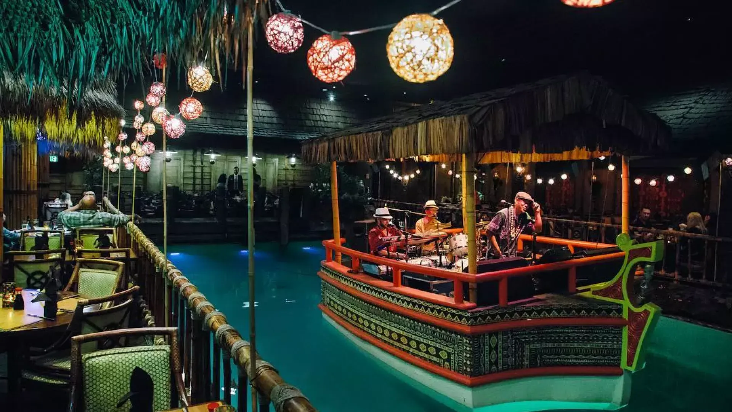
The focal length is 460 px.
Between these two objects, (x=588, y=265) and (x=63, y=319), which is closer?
(x=63, y=319)

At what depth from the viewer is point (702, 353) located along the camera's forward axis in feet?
24.0

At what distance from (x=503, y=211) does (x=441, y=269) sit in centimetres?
209

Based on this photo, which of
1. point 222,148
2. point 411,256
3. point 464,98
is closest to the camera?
point 464,98

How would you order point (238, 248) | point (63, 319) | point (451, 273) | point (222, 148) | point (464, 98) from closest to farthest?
point (63, 319), point (451, 273), point (464, 98), point (238, 248), point (222, 148)

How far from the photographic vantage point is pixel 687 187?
49.2 feet

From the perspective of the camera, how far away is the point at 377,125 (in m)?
7.63

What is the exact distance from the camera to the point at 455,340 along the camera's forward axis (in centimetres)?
548

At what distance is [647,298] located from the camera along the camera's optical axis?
18.3 ft

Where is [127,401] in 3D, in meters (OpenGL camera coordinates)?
(-1.58, -1.30, -3.07)

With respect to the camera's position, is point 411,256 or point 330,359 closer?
point 330,359

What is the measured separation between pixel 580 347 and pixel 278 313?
5.92m

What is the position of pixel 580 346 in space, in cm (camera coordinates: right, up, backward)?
(260, -170, -561)

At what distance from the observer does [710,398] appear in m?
6.09

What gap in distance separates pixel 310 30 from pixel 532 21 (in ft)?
19.6

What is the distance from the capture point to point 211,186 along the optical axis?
24.2 metres

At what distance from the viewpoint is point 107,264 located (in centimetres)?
582

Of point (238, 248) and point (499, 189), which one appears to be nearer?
point (238, 248)

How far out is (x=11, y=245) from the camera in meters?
8.32

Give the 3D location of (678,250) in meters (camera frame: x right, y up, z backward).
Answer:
(6.53, -0.94, -9.66)

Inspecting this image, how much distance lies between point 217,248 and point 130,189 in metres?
8.33

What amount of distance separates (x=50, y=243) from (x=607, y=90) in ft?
31.1

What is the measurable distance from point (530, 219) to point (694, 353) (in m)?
3.33
